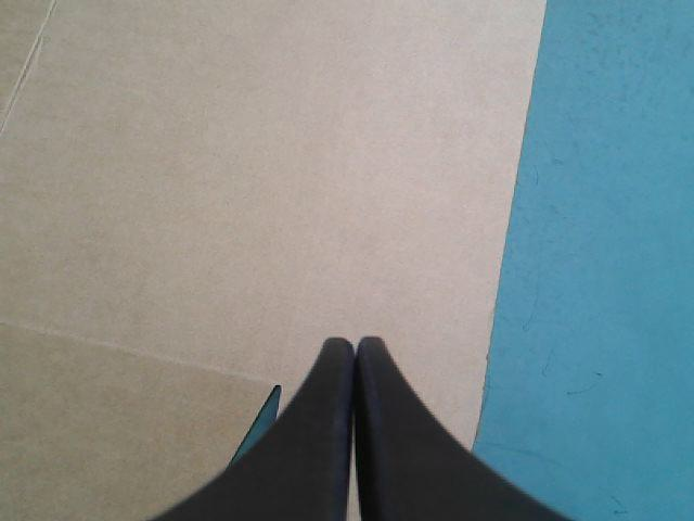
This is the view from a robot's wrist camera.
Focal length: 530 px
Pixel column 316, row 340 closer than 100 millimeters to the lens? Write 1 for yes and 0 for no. 0
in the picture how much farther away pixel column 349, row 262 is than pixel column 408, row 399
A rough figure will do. Approx. 194 millimeters
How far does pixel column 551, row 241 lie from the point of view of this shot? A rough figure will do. Approx. 294 millimeters
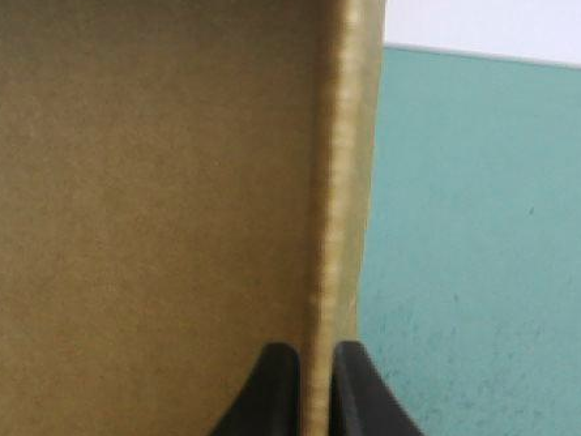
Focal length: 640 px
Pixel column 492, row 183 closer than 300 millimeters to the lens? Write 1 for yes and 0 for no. 0
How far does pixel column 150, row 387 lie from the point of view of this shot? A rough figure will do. Approx. 190 millimeters
